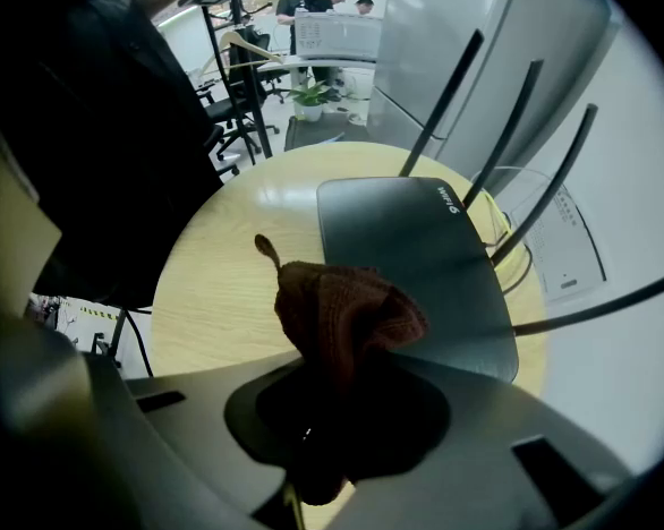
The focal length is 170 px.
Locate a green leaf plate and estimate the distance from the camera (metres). I can't see the green leaf plate here.
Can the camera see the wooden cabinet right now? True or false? False
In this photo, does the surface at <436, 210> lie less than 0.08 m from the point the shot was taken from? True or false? False
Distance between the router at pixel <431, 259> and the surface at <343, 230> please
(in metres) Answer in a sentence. It comes to 0.087 m.
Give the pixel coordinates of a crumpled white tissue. I can't answer that: there isn't a crumpled white tissue in the photo.
